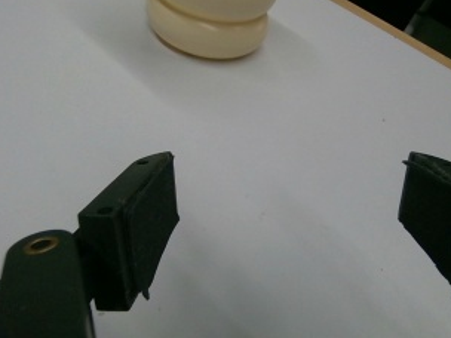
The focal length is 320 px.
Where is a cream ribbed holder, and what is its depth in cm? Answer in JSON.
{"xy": [206, 15], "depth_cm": 23.1}
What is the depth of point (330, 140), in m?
0.236
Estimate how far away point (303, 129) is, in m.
0.236
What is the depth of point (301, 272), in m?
0.164
